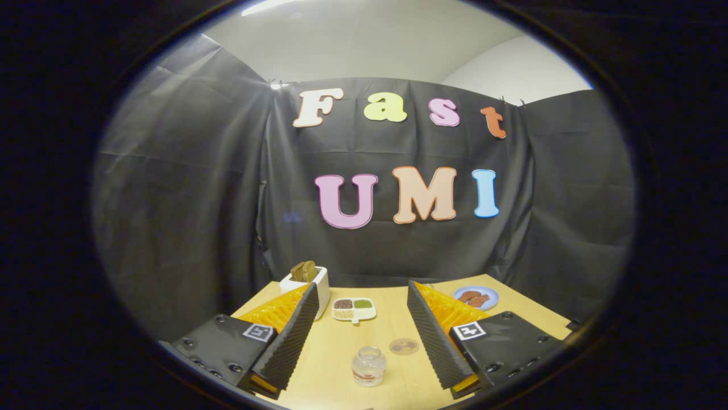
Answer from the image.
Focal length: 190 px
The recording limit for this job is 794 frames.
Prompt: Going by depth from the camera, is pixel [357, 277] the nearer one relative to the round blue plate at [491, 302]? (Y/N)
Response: N

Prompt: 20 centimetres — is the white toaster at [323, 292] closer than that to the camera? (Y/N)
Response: N

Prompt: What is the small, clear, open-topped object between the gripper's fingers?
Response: A glass jar

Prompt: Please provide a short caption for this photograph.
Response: A two-fingered gripper faces a tabletop of food items before a black curtain bearing colourful letters.

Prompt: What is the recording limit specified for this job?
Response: 794 frames

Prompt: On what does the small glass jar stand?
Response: On the table

